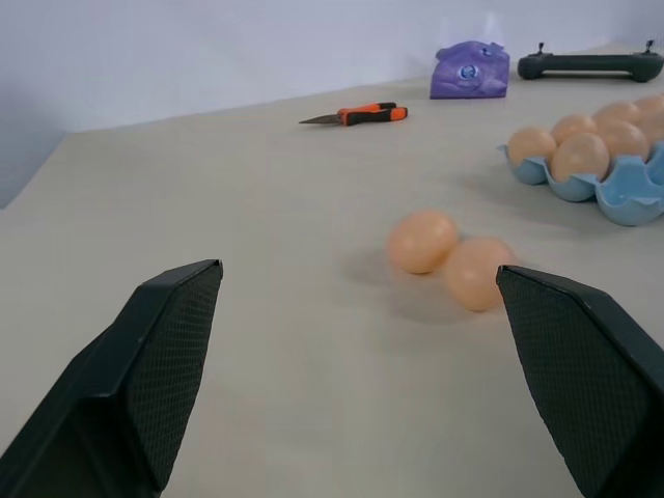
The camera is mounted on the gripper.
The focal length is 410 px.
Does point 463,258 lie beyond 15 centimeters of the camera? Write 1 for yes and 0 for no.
1
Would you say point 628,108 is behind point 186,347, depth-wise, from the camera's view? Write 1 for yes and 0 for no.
1
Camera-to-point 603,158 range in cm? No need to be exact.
29 centimeters
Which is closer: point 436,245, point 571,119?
Point 436,245
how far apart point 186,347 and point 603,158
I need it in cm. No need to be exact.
33 centimeters
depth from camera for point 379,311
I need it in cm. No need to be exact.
23 centimeters
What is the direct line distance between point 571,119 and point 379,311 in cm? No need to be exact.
26 centimeters
